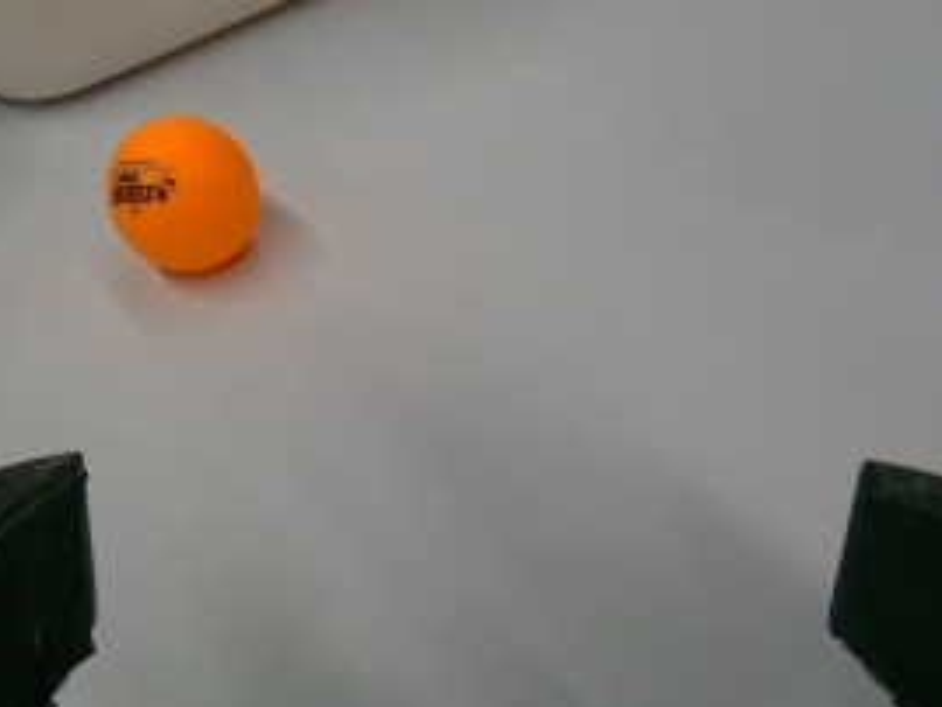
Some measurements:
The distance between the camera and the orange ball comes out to 187 millimeters.
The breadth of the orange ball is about 37 millimeters.
